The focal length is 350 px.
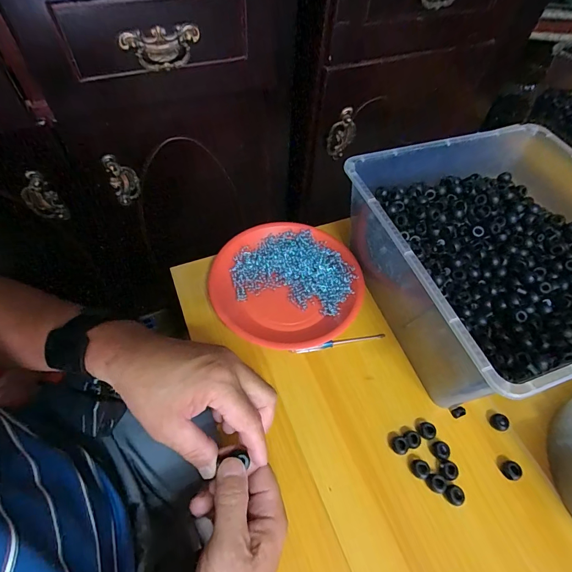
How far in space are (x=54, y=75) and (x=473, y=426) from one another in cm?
62.5

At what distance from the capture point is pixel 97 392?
295 mm

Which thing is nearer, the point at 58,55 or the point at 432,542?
the point at 432,542

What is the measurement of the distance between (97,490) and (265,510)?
7.20 inches

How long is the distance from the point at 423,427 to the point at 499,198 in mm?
306

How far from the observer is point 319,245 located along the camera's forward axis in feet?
1.63

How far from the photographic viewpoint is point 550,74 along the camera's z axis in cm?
63.8

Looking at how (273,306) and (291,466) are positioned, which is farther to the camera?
(273,306)

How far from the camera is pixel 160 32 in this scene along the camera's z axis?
1.330 feet

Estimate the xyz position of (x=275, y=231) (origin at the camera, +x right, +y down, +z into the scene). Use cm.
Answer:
(-1.5, -7.9, 51.2)

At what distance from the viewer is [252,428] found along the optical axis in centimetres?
27.6

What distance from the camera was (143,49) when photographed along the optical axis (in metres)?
0.41

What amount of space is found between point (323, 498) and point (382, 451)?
77 mm

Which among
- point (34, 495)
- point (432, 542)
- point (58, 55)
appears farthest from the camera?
point (58, 55)

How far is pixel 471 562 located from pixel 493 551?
0.083 ft

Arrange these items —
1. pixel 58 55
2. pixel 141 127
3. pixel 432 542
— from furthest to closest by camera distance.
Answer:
pixel 141 127 → pixel 58 55 → pixel 432 542

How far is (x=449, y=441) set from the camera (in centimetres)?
38.0

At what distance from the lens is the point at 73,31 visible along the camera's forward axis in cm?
37.9

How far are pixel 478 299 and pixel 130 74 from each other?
0.51 m

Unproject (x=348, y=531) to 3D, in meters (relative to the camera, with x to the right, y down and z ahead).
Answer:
(0.059, 0.229, 0.329)

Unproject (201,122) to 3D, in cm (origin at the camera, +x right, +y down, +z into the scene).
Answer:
(-12.5, -24.1, 52.1)

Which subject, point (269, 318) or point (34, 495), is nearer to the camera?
point (34, 495)

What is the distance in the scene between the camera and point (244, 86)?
48.8 centimetres
